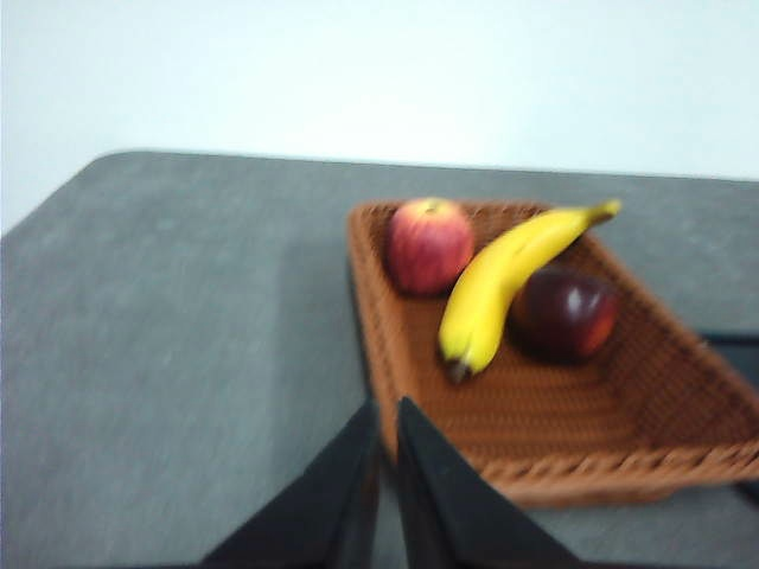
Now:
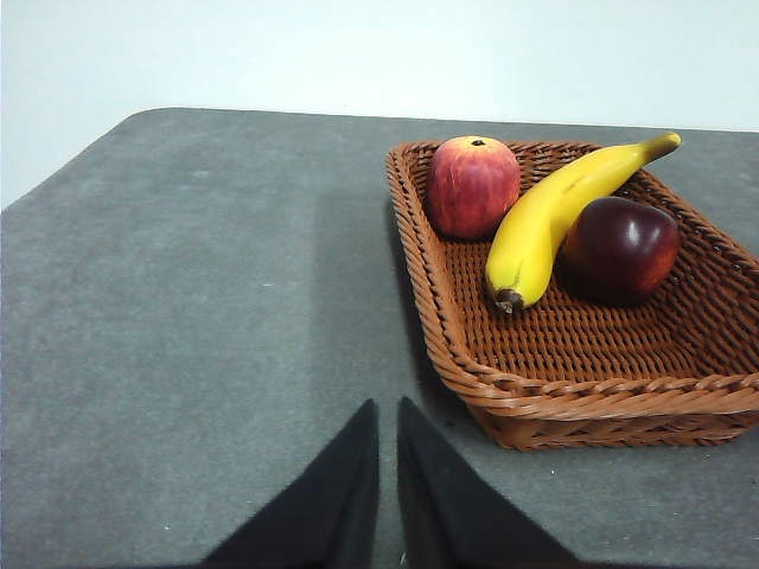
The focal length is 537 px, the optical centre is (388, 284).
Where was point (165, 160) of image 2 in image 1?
[130, 209]
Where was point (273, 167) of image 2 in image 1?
[238, 217]
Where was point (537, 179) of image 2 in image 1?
[490, 239]
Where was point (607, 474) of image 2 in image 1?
hidden
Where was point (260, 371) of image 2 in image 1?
[223, 438]
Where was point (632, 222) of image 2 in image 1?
[573, 292]
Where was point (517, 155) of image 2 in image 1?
[470, 218]
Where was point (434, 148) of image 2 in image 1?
[392, 211]
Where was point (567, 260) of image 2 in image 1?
[515, 322]
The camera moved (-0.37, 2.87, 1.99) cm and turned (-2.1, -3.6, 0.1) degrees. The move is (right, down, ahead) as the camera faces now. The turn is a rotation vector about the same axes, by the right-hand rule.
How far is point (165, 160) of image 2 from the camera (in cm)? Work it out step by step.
Match in image 1: (130, 209)
Lens distortion: small
With the camera's turn undone = (130, 209) rotated by (2.1, 3.6, -0.1) degrees = (169, 192)
Parallax in y = 192 - 160 = 32 px
Pixels from centre = 192 - 284 = -92 px
Depth = (focal length * move down - pixels from centre * move ahead) / parallax = (537 * 2.87 - (-92) * 1.99) / 32 = (1541.19 - (-183.08)) / 32 = 1724.27 / 32 = 53.9 cm
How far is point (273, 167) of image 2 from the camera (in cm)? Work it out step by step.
Match in image 1: (238, 217)
Lens distortion: small
With the camera's turn undone = (238, 217) rotated by (2.1, 3.6, -0.1) degrees = (273, 198)
Parallax in y = 198 - 167 = 31 px
Pixels from centre = 198 - 284 = -86 px
Depth = (focal length * move down - pixels from centre * move ahead) / parallax = (537 * 2.87 - (-86) * 1.99) / 31 = (1541.19 - (-171.14)) / 31 = 1712.33 / 31 = 55.2 cm
